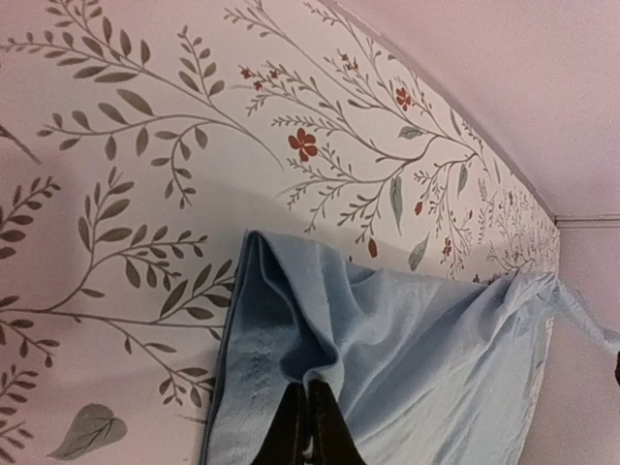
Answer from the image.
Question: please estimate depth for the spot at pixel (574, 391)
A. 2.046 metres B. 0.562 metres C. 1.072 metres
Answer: B

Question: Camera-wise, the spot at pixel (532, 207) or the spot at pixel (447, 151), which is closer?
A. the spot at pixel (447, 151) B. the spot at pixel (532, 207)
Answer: A

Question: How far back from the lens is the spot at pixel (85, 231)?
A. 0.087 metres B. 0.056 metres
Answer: A

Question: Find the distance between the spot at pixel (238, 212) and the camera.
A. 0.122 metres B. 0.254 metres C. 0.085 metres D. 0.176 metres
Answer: A

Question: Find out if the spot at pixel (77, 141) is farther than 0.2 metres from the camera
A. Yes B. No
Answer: B

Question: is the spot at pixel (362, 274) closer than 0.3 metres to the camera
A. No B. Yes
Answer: B

